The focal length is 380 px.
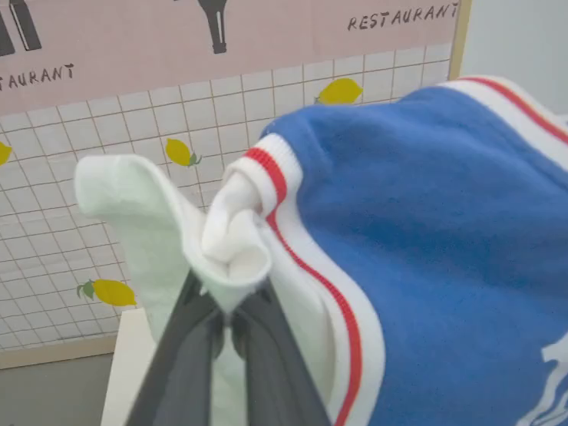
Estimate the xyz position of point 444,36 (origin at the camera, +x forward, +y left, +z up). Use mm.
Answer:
(648, -250, 282)

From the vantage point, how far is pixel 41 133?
0.55 metres

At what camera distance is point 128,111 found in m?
0.57

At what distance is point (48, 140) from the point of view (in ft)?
1.83

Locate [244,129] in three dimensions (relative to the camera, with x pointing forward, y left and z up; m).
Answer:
(0.642, 0.068, 0.145)

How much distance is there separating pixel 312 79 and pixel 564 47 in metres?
0.64

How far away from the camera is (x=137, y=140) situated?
0.60 metres

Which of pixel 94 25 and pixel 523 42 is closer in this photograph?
pixel 94 25

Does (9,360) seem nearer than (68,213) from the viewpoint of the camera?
No

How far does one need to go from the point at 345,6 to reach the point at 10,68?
1.670 feet

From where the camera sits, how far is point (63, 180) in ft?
1.97

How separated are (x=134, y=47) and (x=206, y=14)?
0.378 feet

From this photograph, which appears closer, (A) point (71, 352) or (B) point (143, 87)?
(B) point (143, 87)

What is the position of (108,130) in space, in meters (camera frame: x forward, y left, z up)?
(0.580, 0.288, 0.138)

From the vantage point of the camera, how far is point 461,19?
63.9cm

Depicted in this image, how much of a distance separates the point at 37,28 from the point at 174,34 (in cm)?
19.6

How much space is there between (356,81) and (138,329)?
0.64 m

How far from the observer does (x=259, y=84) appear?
610 mm

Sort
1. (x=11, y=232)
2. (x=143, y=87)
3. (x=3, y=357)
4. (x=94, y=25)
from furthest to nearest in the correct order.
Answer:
(x=3, y=357) > (x=11, y=232) > (x=143, y=87) > (x=94, y=25)

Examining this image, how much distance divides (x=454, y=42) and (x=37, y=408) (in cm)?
110.0

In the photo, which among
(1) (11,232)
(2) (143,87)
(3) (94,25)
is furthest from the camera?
(1) (11,232)

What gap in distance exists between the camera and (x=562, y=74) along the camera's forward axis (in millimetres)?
947

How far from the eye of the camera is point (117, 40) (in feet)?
1.69
